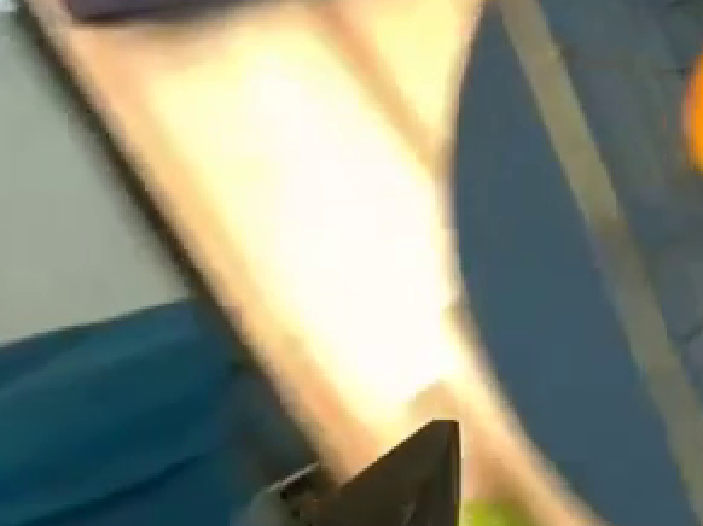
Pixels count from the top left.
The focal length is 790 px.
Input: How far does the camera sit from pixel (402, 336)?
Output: 38.3 cm
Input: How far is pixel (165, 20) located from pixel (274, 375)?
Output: 19.0 cm
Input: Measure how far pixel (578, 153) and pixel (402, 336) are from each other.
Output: 12.3 cm
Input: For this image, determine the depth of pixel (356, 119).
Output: 38.4 cm
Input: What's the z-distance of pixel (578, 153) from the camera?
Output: 32.5 cm
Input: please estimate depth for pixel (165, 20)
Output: 43.6 cm
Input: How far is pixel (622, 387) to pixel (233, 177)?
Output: 22.3 cm
